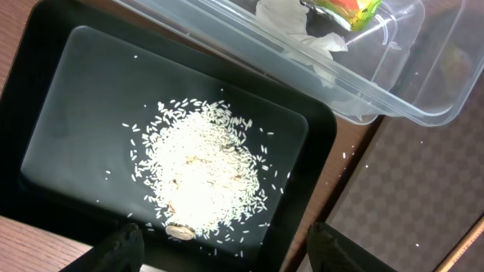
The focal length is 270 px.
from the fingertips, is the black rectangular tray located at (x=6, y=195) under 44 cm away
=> yes
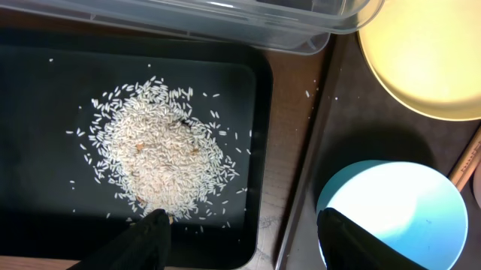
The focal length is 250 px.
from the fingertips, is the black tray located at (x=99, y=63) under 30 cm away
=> yes
